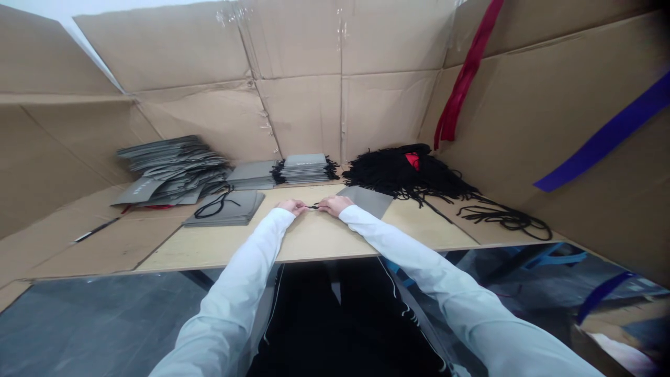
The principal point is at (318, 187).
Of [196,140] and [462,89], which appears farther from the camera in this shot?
[196,140]

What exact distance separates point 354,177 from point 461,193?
33.6 cm

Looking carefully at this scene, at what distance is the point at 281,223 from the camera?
0.376m

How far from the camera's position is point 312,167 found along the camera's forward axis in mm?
640

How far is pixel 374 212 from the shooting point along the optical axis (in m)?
0.451

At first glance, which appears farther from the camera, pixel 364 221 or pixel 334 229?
pixel 334 229

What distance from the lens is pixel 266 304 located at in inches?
19.56

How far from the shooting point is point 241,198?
551mm

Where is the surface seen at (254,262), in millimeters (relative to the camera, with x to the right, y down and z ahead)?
(-113, 176, 294)

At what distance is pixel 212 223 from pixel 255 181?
0.848 ft

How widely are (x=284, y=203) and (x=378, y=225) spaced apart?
0.222 m

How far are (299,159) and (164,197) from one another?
0.511m

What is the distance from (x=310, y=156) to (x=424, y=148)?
43.8 cm

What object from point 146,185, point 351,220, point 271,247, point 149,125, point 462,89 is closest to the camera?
point 271,247

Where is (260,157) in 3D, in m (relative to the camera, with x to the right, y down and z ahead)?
(-0.255, -0.178, 0.733)

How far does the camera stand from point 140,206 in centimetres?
54.9

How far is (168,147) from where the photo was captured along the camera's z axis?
1.692ft

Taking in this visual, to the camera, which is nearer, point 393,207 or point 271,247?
point 271,247

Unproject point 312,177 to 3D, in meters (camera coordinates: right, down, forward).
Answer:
(-0.021, -0.056, 0.655)

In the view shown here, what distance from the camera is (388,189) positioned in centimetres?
53.9

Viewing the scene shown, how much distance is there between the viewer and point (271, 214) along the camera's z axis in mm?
383

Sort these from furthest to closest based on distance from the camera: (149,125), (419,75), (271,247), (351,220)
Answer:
(149,125) → (419,75) → (351,220) → (271,247)

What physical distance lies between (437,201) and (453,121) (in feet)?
1.072
